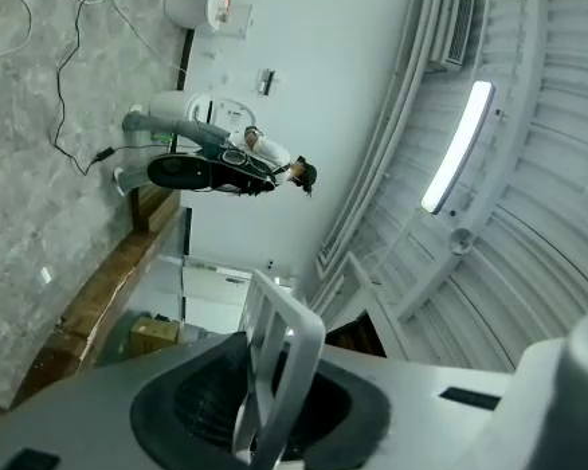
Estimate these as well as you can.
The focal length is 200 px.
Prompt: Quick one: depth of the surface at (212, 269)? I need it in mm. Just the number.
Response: 3300

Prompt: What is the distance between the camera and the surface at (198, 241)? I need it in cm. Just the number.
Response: 301

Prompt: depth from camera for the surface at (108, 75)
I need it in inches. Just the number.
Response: 29

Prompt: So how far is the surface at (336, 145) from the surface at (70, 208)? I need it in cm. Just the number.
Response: 283

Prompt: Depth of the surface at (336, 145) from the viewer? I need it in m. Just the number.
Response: 2.61

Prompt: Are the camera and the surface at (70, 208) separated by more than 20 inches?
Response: yes

